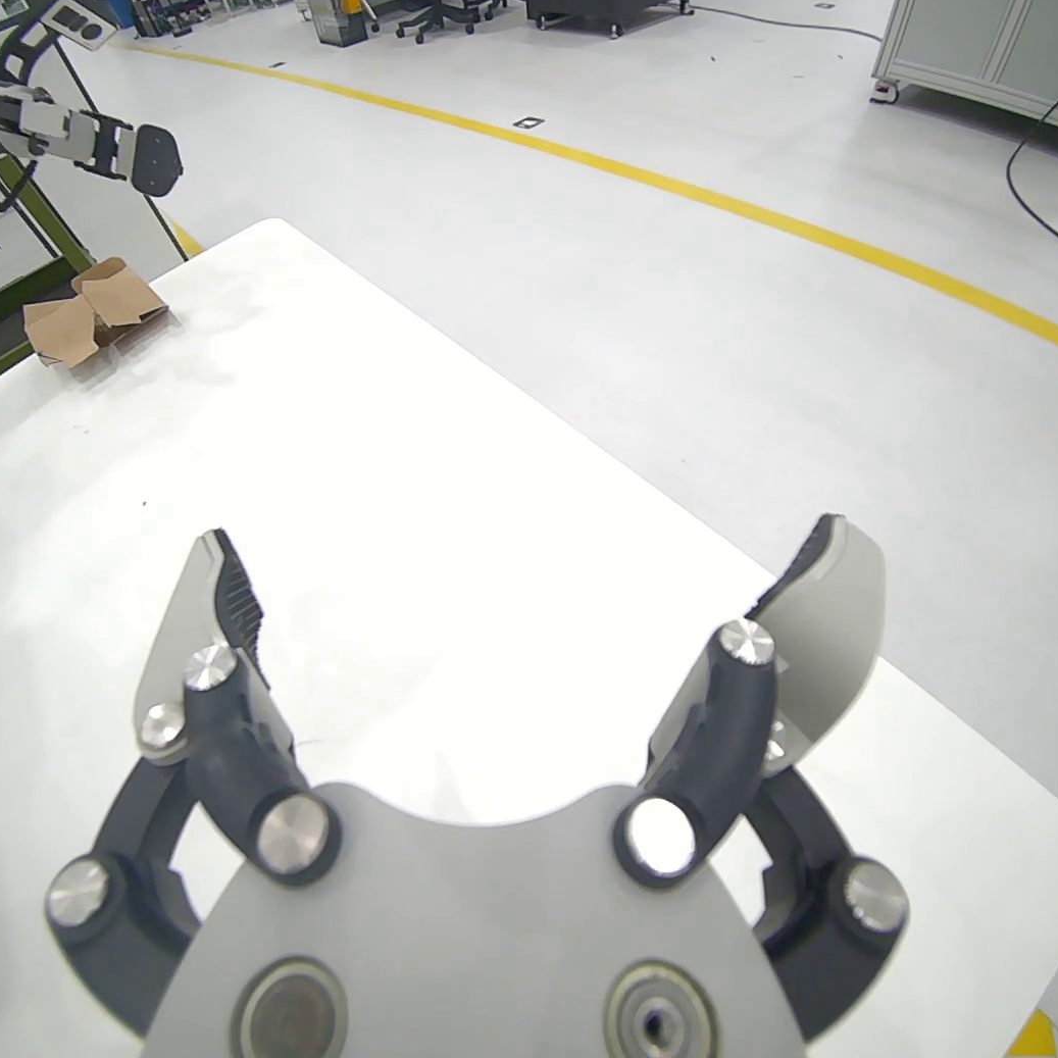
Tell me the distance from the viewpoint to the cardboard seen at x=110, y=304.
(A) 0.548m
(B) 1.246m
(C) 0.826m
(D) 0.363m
A

